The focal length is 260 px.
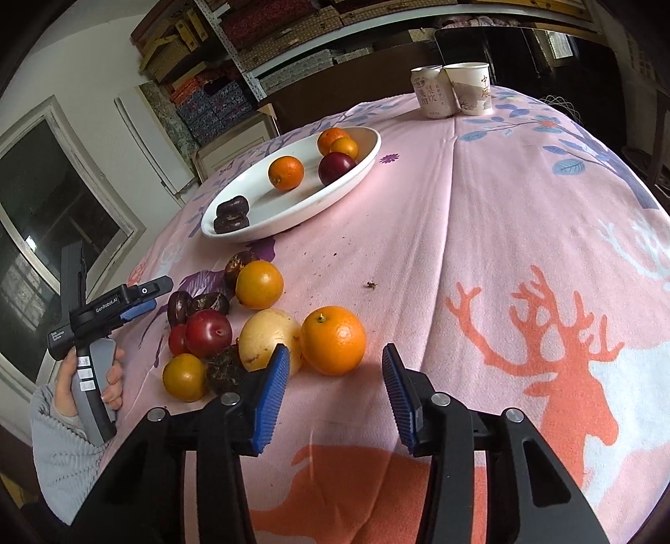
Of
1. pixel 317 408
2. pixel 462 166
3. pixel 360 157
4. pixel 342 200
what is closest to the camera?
pixel 317 408

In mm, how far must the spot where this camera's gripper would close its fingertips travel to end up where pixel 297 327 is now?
31

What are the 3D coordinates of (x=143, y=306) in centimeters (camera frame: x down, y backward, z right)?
(2.8, -28.3, -26.7)

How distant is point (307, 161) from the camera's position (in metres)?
0.366

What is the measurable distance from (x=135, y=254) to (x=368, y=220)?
1.389m

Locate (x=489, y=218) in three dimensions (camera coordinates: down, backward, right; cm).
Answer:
(-4.9, -15.9, 11.0)

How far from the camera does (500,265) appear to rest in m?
0.134

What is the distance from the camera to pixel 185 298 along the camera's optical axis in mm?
213

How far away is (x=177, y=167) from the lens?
4.154 ft

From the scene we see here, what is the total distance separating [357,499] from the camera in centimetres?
8.7

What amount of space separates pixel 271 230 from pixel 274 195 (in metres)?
0.122

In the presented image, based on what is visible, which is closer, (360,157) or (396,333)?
(396,333)

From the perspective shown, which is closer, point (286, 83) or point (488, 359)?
point (488, 359)

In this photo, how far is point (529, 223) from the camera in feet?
0.454

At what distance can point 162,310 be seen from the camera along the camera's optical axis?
283 millimetres

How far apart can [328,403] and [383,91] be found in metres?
1.220

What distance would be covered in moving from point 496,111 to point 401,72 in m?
0.849

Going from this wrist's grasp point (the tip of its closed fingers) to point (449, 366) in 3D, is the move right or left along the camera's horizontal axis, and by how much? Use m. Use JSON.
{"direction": "right", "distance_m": 0.054}

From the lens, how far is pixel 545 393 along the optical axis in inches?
3.19

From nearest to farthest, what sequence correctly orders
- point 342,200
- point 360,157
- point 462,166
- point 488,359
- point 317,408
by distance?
point 488,359, point 317,408, point 462,166, point 342,200, point 360,157

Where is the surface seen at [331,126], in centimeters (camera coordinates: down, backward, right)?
(-34.1, -47.9, -1.1)

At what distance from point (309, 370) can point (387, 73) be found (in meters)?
1.210

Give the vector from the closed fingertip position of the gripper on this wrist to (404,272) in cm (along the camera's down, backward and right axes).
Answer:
(-4.5, -3.5, 4.3)

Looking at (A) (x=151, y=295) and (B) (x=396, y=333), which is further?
(A) (x=151, y=295)

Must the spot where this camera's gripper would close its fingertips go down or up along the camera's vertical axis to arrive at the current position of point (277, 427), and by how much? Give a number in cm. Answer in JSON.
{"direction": "down", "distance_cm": 4.3}

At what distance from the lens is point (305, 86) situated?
3.128ft

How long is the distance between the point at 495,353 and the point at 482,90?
1.217ft
